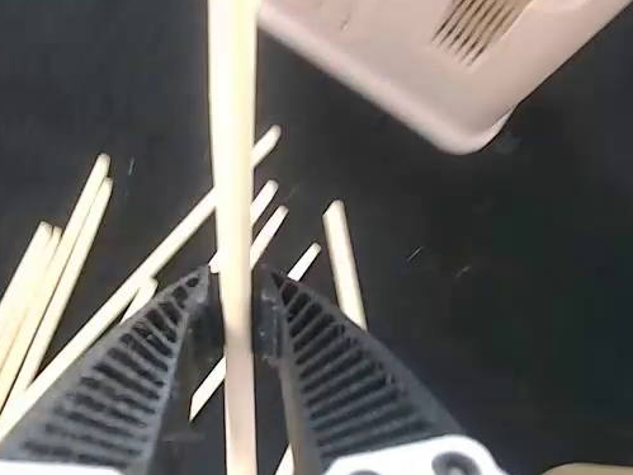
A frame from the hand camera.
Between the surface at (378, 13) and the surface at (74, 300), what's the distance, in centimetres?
17.5 cm
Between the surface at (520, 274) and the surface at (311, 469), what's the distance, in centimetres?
19.6 cm
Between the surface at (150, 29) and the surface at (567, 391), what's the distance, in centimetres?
25.1 cm
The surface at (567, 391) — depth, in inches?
9.7 in
